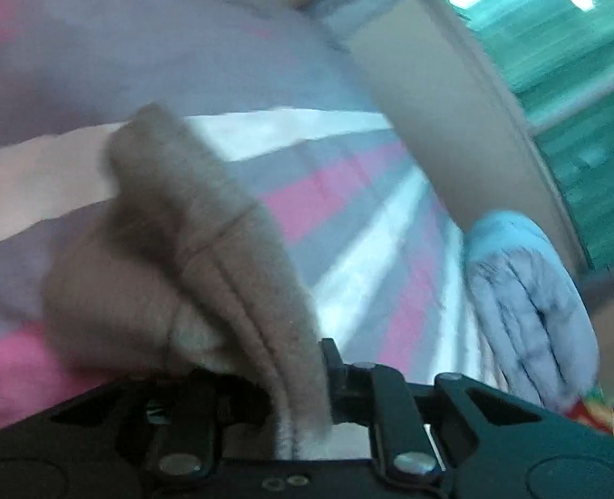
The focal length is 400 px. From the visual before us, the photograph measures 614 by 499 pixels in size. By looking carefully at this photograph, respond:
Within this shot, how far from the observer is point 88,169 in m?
0.215

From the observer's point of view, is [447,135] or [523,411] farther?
[447,135]

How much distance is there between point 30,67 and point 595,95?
1.993 metres

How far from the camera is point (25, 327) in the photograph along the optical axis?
0.475ft

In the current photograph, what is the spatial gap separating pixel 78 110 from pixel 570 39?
1.969 metres

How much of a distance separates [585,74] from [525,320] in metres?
1.331

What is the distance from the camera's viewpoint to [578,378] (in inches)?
33.29

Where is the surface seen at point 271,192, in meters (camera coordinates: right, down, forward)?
(-0.035, -0.057, 0.392)

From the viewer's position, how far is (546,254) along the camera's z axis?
34.16 inches

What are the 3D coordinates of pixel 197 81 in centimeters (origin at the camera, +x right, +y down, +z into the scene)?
(-11.1, -17.4, 37.3)

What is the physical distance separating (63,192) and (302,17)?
964mm

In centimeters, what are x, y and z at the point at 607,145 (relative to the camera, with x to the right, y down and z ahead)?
(142.4, -49.9, 144.1)

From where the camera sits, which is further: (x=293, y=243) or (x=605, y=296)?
(x=605, y=296)

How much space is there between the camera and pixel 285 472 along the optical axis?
0.195ft

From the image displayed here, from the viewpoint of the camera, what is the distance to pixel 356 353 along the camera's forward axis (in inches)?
14.62

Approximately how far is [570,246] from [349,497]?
2.008m

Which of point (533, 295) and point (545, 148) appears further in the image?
point (545, 148)

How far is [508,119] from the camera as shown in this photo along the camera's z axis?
148.3cm

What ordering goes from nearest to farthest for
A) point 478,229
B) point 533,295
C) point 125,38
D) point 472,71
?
point 125,38, point 533,295, point 478,229, point 472,71

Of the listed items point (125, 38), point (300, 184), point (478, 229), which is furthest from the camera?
point (478, 229)

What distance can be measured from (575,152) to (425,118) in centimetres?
76.7

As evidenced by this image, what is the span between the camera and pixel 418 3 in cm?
140.2

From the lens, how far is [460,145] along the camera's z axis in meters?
1.553
